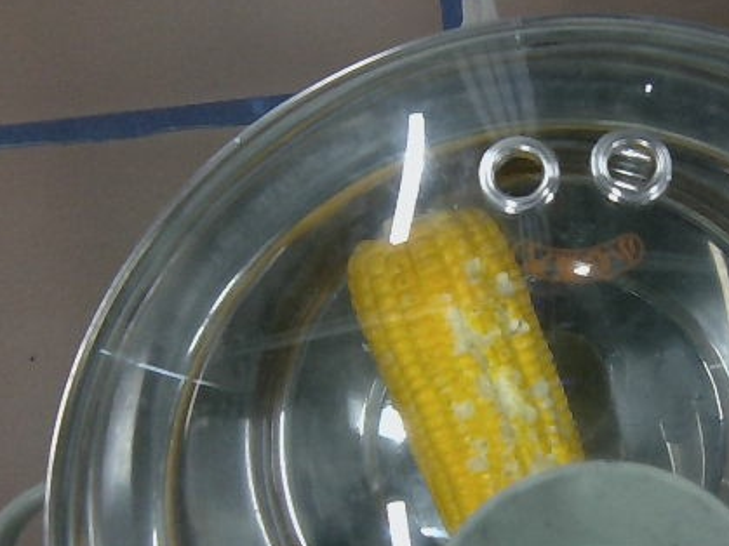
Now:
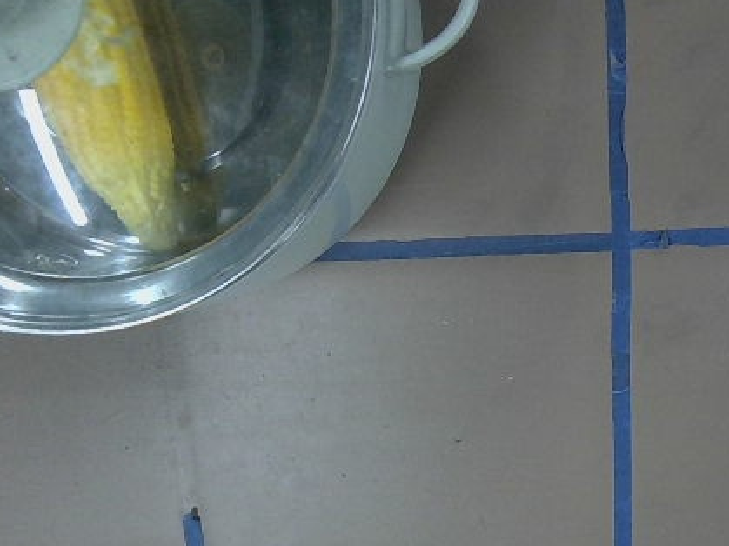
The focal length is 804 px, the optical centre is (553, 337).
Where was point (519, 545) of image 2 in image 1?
out of view
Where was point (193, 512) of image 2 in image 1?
out of view
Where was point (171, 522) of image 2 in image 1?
out of view
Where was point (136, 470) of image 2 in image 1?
out of view
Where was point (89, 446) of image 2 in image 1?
out of view
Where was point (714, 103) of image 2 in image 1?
out of view
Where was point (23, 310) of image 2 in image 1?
out of view
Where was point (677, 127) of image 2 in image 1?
out of view
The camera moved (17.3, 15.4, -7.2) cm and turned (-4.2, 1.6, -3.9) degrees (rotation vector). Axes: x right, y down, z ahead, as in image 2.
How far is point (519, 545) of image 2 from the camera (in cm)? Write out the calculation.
In image 1: out of view, so can't triangulate
Estimated depth ≈ 46.3 cm
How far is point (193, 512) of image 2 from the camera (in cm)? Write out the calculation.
In image 1: out of view, so can't triangulate
Estimated depth ≈ 45.0 cm
